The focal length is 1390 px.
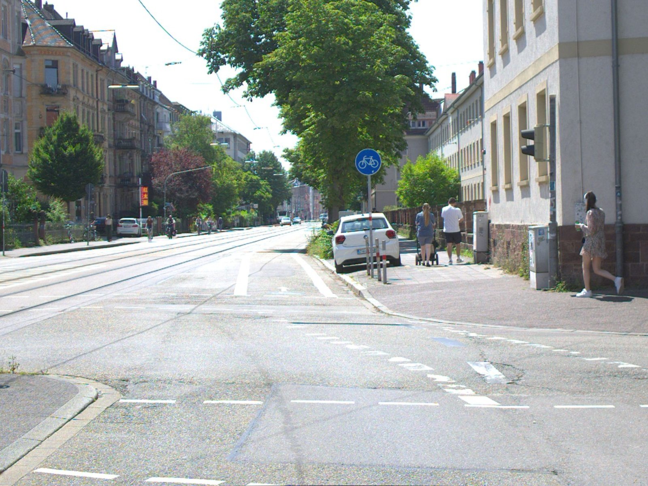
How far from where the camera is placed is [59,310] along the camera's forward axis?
2195cm

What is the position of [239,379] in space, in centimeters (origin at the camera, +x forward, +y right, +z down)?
(1251, -76, 122)

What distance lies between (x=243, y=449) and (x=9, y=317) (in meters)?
12.7

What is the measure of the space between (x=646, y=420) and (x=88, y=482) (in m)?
4.50

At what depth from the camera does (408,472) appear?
27.8 feet

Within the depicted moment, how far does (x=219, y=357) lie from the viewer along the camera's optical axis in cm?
1446

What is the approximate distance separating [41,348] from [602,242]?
989cm

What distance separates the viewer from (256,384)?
481 inches

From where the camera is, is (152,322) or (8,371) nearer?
(8,371)

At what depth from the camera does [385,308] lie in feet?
78.0

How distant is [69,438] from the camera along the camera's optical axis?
948cm

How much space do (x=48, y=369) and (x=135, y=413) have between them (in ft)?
9.23

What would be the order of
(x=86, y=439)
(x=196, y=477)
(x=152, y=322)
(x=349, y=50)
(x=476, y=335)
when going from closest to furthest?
(x=196, y=477) → (x=86, y=439) → (x=476, y=335) → (x=152, y=322) → (x=349, y=50)

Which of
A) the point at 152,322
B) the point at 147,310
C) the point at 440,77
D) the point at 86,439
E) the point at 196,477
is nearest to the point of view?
the point at 196,477

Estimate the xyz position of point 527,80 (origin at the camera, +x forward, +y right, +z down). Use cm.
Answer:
(2914, 428, -339)

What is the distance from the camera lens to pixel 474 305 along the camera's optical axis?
22.7 metres

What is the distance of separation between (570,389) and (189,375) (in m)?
3.49

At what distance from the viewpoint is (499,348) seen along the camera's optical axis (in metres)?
15.8

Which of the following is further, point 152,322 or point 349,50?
point 349,50

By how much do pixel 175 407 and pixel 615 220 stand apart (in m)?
12.3

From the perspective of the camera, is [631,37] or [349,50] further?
[349,50]

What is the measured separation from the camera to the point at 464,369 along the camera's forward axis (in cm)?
1351

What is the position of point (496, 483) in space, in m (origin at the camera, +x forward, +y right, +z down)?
(8.15, 1.01, 1.40)
